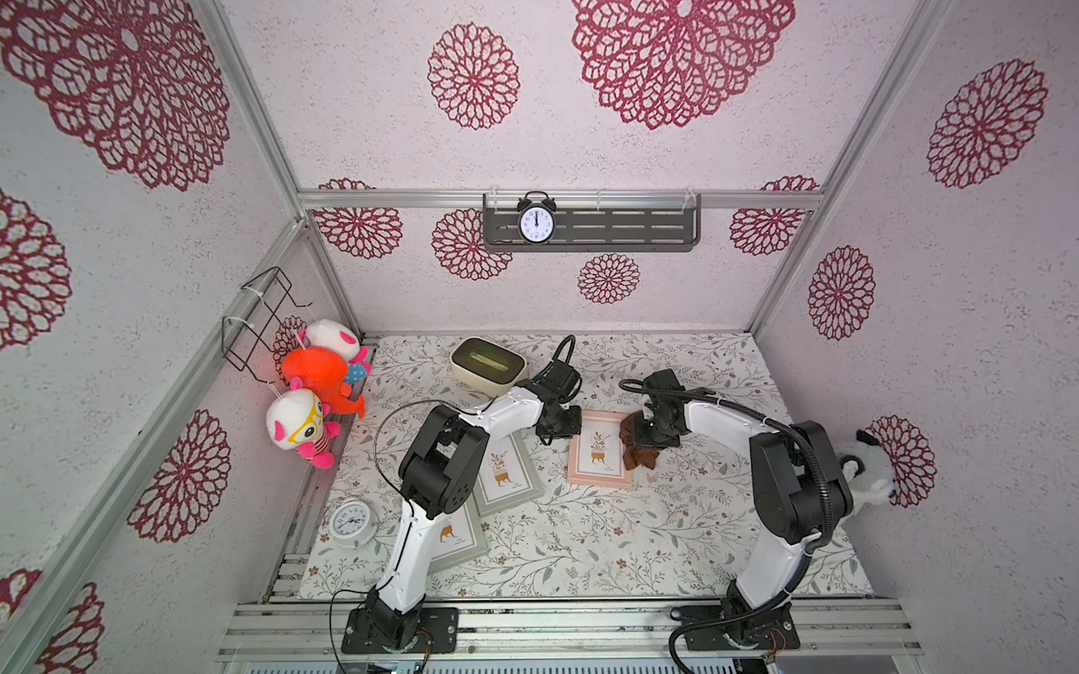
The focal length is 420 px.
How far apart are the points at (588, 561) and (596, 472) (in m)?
0.19
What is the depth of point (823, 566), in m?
0.83
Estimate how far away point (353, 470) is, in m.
0.96
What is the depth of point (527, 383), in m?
0.78
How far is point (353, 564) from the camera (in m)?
0.83
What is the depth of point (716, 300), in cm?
120.7
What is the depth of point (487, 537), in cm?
86.4
